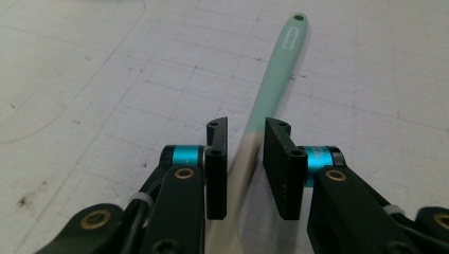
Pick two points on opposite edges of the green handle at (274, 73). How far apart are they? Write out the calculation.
Physical span ≈ 1.5 cm
Edge pixels: (266, 70), (289, 79)
Span in the image = sqrt((289 - 266)^2 + (79 - 70)^2) = 25 px
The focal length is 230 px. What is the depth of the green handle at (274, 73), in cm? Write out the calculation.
Depth = focal length * physical span / span in the image = 230 * 1.5 / 25 = 13.8 cm
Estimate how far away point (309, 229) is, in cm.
7.3
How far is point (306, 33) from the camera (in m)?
0.163
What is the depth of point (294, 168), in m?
0.072
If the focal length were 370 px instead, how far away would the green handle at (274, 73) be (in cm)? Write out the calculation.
Depth = focal length * physical span / span in the image = 370 * 1.5 / 25 = 22.2 cm
